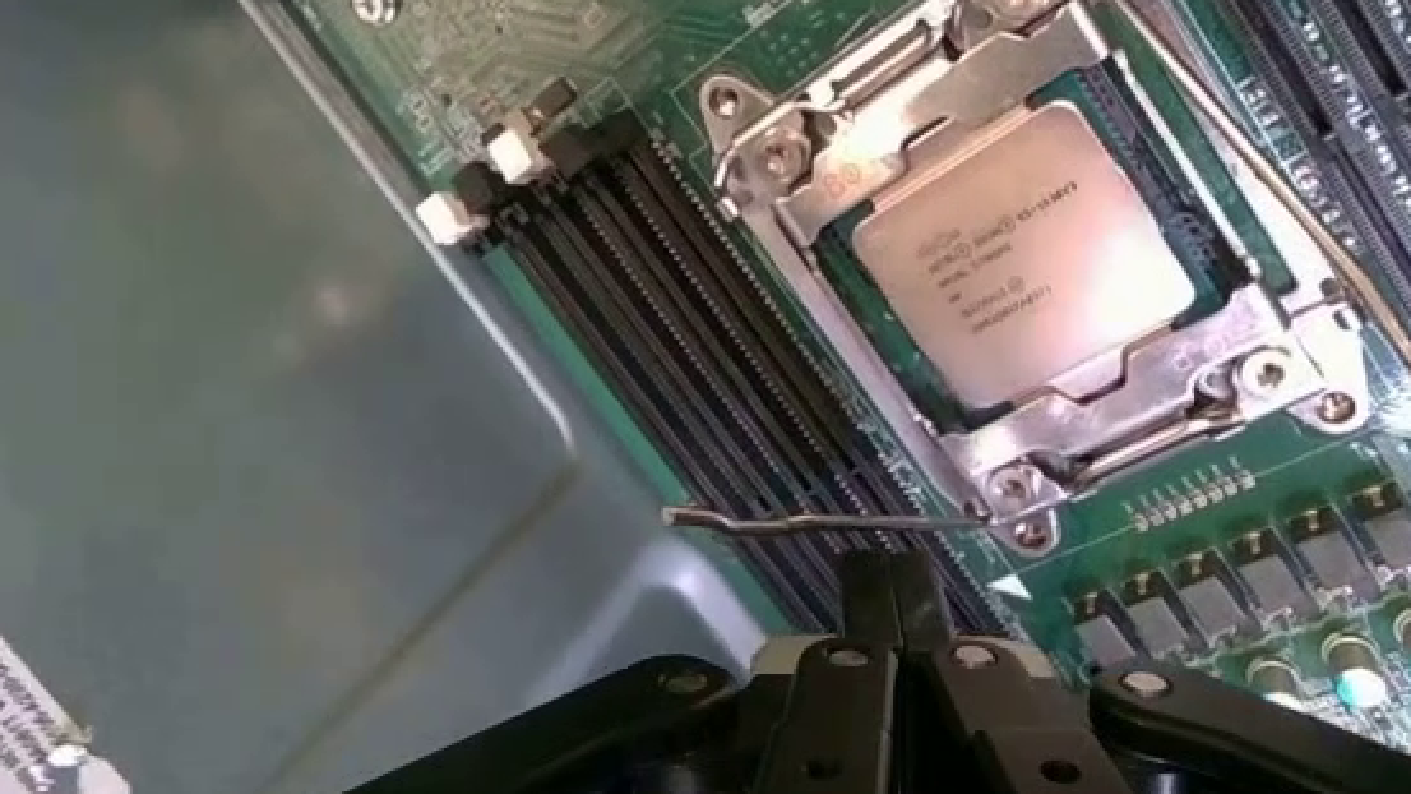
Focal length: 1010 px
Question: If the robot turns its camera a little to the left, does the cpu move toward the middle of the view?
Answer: No.

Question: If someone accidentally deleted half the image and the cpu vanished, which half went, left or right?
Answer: Right.

